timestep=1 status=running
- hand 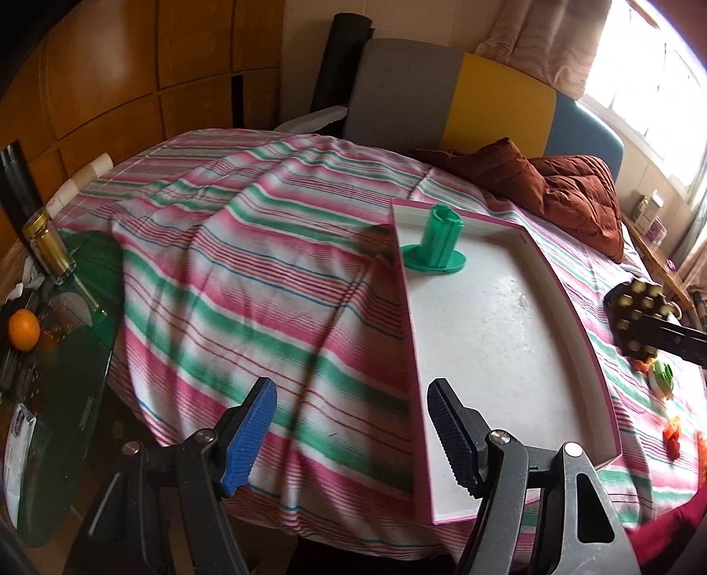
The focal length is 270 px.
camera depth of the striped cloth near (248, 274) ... 23.7 centimeters.
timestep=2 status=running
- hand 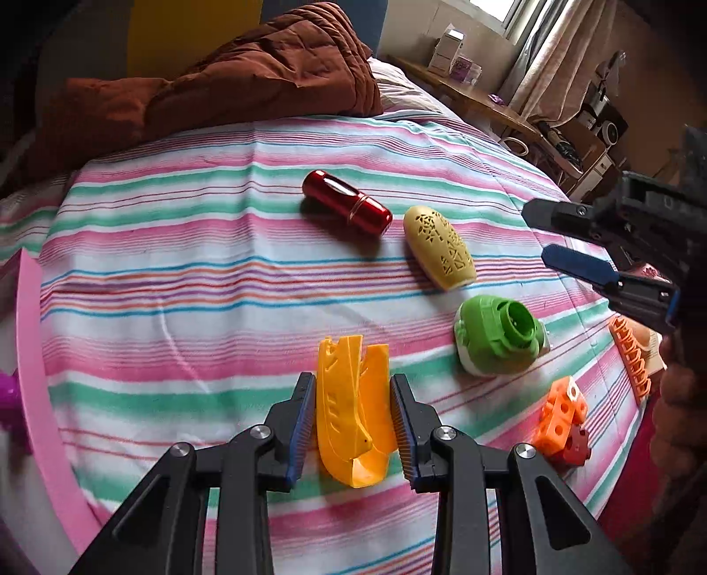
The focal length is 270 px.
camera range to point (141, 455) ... 8.7 centimeters.
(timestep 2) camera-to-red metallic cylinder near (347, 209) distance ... 18.1 centimeters.
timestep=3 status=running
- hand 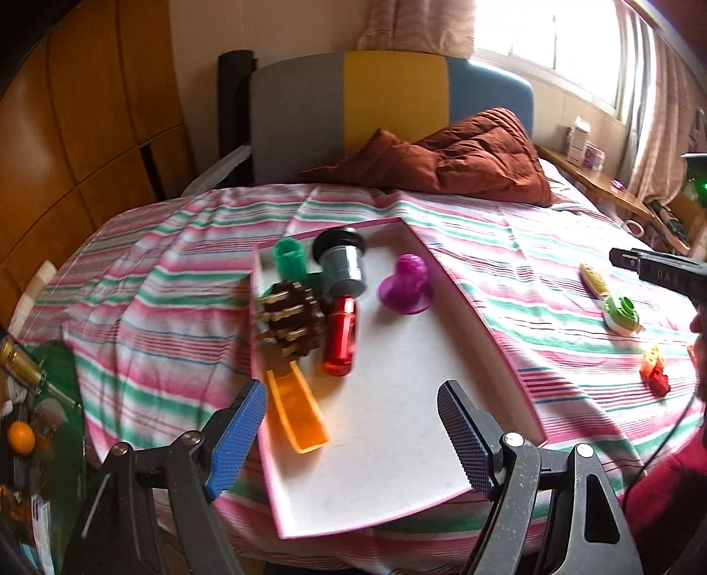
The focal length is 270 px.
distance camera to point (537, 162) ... 46.5 centimeters.
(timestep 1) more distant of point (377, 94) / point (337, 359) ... Point (377, 94).
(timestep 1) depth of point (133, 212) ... 28.7 centimeters.
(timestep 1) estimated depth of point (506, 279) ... 26.5 centimeters.
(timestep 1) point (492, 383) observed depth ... 18.6 centimeters.
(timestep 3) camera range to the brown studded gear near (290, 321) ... 20.8 centimeters.
